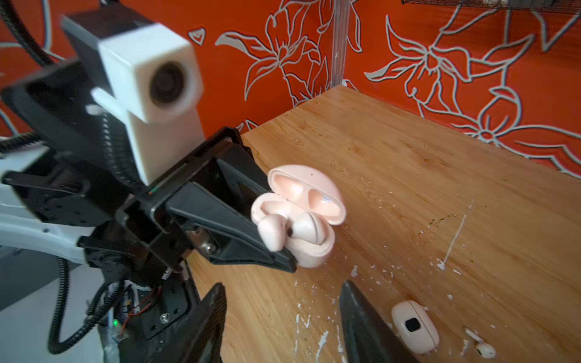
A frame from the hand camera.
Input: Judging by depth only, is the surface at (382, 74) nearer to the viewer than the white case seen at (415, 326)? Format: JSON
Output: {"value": false}
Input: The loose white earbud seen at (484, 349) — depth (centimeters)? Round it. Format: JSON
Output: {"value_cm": 26}
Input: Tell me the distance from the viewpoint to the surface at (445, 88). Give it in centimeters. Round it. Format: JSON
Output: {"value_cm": 56}
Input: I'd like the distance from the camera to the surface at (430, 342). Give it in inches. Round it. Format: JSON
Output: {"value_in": 10}
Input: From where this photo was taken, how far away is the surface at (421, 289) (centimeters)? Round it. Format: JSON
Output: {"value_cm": 32}
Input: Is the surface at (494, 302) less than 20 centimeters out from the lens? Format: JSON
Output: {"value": false}
